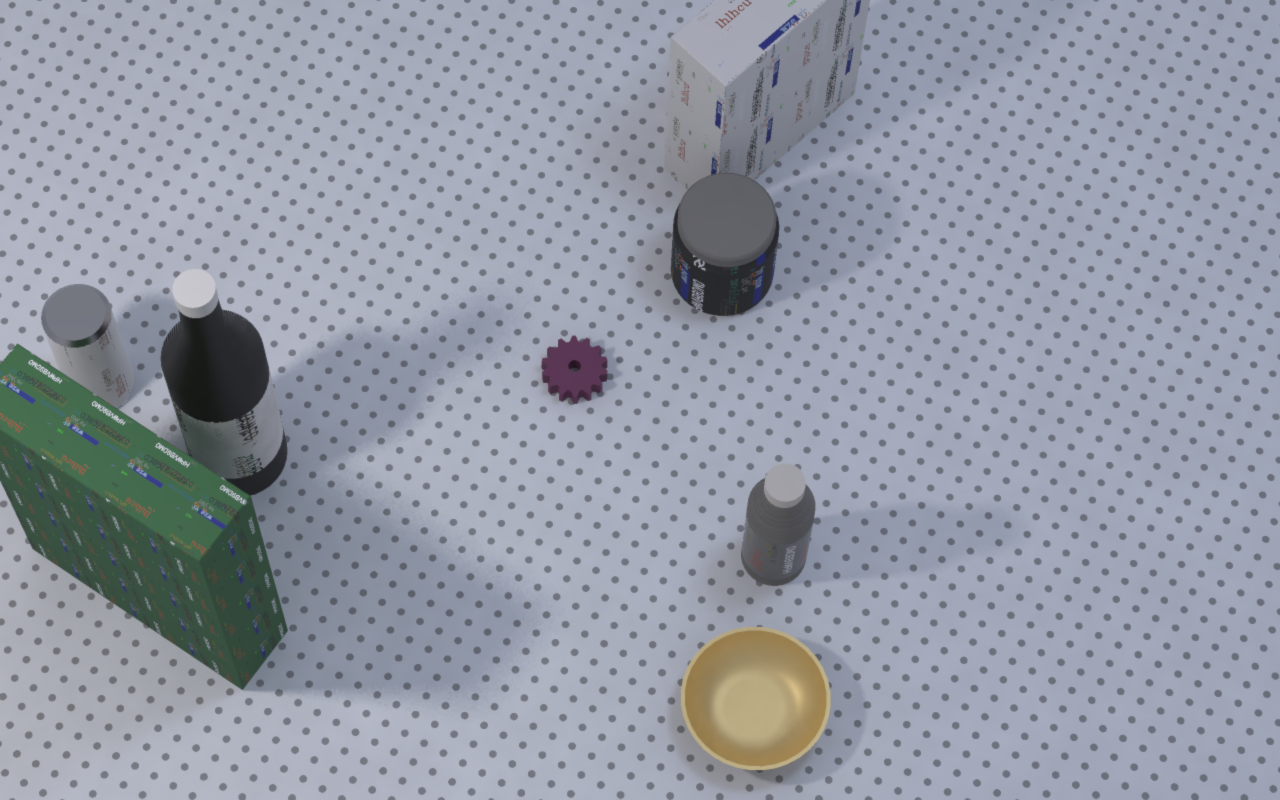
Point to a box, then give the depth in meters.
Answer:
(137,519), 2.075 meters

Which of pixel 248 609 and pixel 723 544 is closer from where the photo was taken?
pixel 248 609

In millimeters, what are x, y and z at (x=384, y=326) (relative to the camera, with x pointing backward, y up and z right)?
(-2446, 59, -205)

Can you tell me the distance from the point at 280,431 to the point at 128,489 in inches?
10.91

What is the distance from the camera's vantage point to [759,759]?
90.31 inches

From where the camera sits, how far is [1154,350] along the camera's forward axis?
2448 mm

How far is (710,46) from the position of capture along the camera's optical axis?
2306mm

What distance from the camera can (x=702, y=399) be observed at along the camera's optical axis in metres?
2.42

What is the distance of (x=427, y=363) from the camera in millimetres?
2434

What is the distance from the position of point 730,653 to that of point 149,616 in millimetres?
442

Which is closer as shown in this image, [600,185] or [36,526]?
[36,526]

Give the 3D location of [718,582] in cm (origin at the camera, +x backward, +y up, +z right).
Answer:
(-236.4, -14.2, 6.1)

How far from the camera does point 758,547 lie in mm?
2301

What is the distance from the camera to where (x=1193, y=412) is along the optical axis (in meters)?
2.43

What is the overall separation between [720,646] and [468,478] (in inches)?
9.64

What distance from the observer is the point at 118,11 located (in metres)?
2.56

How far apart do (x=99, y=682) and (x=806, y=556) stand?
1.804ft
